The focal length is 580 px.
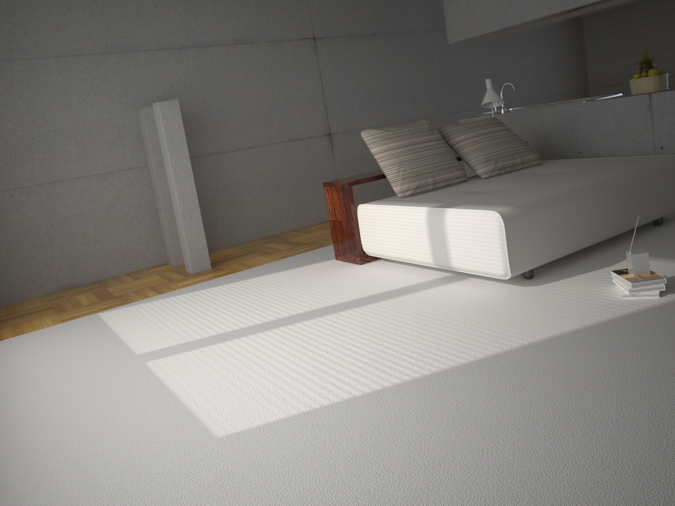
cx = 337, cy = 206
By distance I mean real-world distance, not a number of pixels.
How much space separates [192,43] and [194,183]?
1.86m

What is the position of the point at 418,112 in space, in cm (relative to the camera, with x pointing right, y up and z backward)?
(116, 134, -830)

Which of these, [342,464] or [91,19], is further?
[91,19]

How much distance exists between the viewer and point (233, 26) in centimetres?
679

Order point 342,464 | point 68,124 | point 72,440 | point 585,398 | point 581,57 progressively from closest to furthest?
1. point 342,464
2. point 585,398
3. point 72,440
4. point 68,124
5. point 581,57

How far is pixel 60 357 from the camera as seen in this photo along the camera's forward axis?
3.81 metres

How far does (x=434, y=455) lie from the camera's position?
81.0 inches

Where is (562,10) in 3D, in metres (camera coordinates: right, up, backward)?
(2.30, 2.00, -5.96)

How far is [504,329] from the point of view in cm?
307

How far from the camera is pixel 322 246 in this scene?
5.97 m

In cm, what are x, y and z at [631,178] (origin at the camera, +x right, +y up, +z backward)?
(216, 20, -427)

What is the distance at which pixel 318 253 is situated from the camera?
18.5 feet

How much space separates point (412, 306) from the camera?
367 cm

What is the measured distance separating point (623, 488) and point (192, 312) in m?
3.24

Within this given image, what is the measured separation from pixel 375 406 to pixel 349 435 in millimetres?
232

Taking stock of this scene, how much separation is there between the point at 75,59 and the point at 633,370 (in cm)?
565

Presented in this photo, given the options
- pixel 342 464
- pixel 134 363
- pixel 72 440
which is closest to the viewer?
pixel 342 464

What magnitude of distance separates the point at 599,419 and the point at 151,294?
3949 mm

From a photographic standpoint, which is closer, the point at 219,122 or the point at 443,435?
the point at 443,435

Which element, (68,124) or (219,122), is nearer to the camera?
(68,124)

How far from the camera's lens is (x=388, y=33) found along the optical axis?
26.2 feet

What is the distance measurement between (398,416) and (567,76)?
29.7 ft

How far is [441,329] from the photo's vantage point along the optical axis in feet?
10.5
